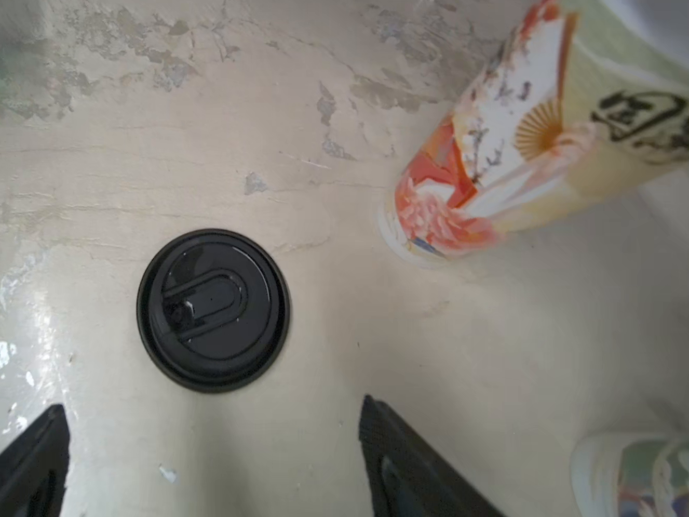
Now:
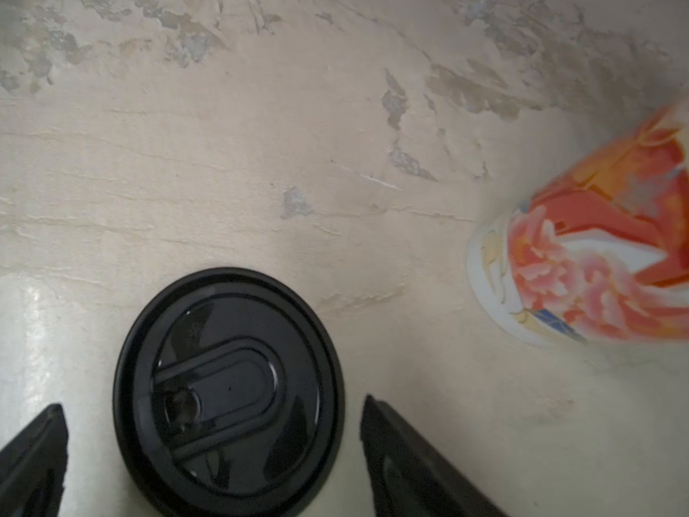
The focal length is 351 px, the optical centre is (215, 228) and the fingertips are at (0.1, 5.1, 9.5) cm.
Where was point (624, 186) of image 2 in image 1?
[436, 150]
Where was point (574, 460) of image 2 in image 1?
[448, 337]
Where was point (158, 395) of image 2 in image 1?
[166, 305]
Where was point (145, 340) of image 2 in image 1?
[155, 274]
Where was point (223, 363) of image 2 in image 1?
[207, 285]
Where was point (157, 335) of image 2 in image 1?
[163, 271]
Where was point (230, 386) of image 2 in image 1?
[211, 297]
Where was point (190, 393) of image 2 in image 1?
[185, 305]
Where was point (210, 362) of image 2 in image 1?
[198, 285]
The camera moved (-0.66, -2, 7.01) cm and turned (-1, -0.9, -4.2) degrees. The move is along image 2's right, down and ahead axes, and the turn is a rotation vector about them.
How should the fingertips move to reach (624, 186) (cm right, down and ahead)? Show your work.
Match in image 1: (436, 150)
Lens distortion: small
Corrected for the turn = (436, 150) rotated by (1, 0.9, 4.2) degrees = (450, 160)
Shift in x = 450 - 624 = -174 px
Pixels from centre = 450 - 215 = 235 px
Depth = (focal length * move right - pixels from centre * move ahead) / shift = (351 * (-0.66) - 235 * 7.01) / (-174) = (-231.66 - 1647.35) / (-174) = -1879.01 / (-174) = 10.8 cm
Right of the camera = (x - centre x) * depth / focal length = (624 - 215) * 10.8 / 351 = 12.6 cm
Down from the camera = (y - centre y) * depth / focal length = (186 - 228) * 10.8 / 351 = -1.3 cm
From the fingertips = (right, down, depth) - fingertips = (12.6, -1.3, 10.8) - (0.1, 5.1, 9.5) = (12.5, -6.4, 1.3) cm
If I closed now, would that point be between the fingertips? no
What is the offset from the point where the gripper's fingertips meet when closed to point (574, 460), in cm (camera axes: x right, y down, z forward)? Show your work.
Match in image 1: (448, 337)
Lens distortion: small
Corrected for the turn = (448, 337) rotated by (1, 0.9, 4.2) degrees = (446, 348)
Shift in x = 446 - 574 = -128 px
Pixels from centre = 446 - 215 = 231 px
Depth = (focal length * move right - pixels from centre * move ahead) / shift = (351 * (-0.66) - 231 * 7.01) / (-128) = (-231.66 - 1619.31) / (-128) = -1850.97 / (-128) = 14.5 cm
Right of the camera ≈ 14.9 cm
Down from the camera ≈ 8.9 cm
From the fingertips = (right, down, depth) - fingertips = (14.9, 8.9, 14.5) - (0.1, 5.1, 9.5) = (14.8, 3.8, 5.0) cm
If I closed now, would that point be between the fingertips? no
